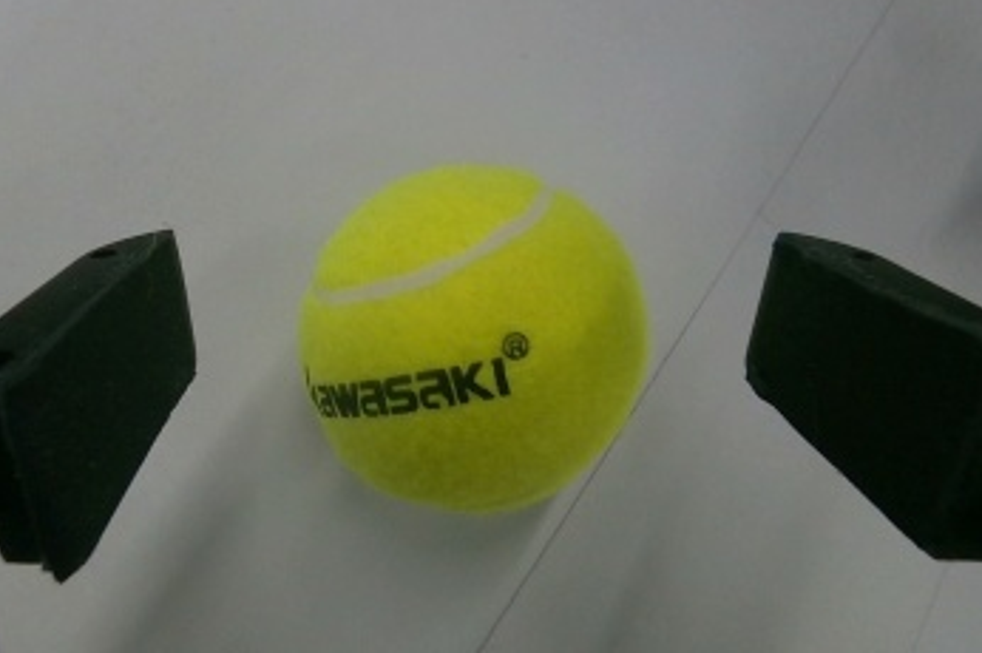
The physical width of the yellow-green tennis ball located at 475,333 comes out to 5.8 cm.
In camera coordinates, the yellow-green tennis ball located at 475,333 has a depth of 9.0 cm.
